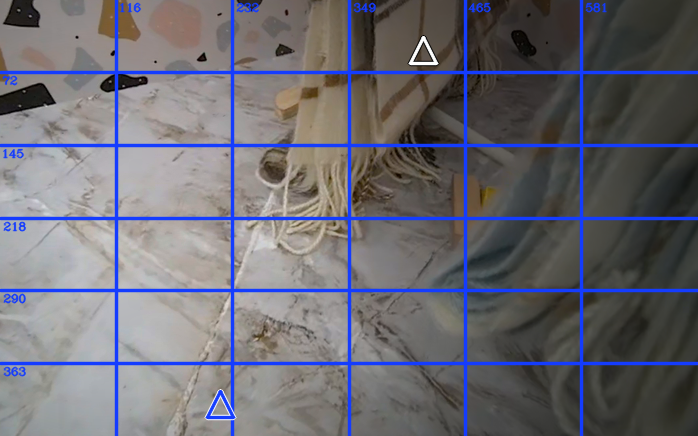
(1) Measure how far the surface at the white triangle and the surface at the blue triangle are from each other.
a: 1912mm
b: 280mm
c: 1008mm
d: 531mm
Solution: b
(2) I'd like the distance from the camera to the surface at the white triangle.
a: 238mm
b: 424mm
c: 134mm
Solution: b
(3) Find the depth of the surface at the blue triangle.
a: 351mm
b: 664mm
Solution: a
